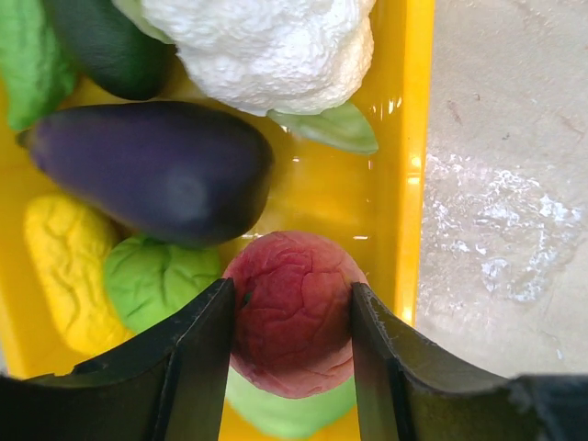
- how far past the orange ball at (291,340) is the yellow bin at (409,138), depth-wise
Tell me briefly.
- By about 5.9cm.
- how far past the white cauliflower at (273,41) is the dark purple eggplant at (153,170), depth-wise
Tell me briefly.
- By about 3.3cm.
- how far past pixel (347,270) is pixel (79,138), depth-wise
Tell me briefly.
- By about 6.7cm.
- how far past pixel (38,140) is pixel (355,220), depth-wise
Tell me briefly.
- By about 4.4cm.
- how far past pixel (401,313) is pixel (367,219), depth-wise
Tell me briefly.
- By about 4.7cm.
